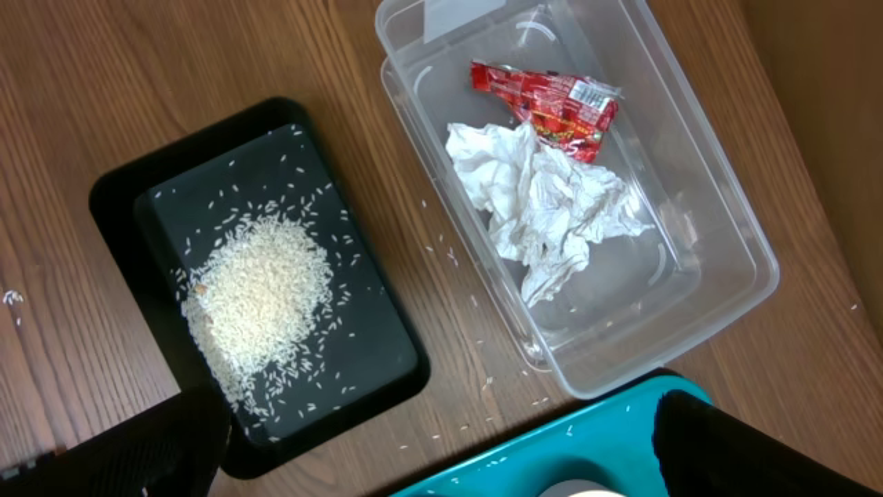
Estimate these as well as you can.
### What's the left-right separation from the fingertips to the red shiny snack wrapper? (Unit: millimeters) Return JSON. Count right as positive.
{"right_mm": 109}

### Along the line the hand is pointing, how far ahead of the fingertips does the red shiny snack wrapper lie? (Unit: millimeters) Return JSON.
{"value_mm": 332}

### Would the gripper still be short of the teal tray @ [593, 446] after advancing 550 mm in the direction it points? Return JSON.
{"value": false}

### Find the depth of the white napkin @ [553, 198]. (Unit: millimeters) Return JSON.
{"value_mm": 381}

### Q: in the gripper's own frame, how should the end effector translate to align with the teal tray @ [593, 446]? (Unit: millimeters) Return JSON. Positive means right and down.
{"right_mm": 141, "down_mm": 276}

